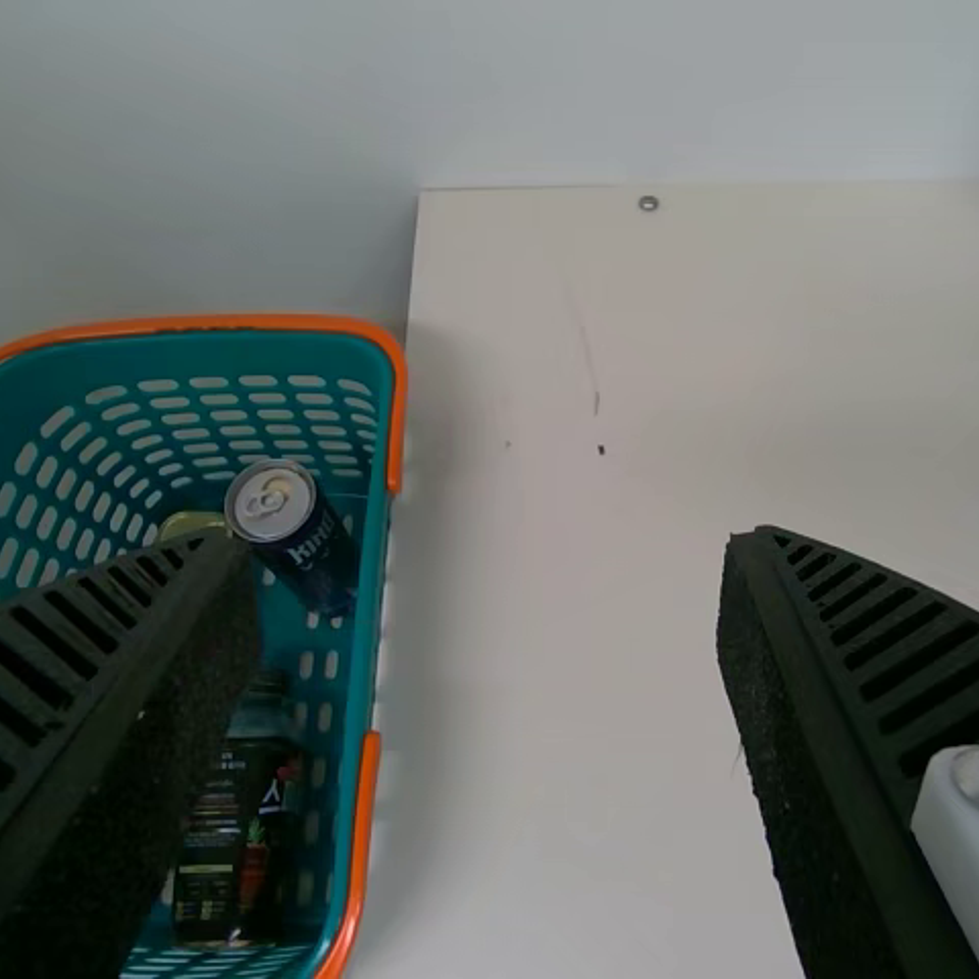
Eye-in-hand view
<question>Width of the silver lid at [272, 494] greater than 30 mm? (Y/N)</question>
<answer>Y</answer>
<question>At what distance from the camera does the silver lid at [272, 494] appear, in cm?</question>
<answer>47.4 cm</answer>
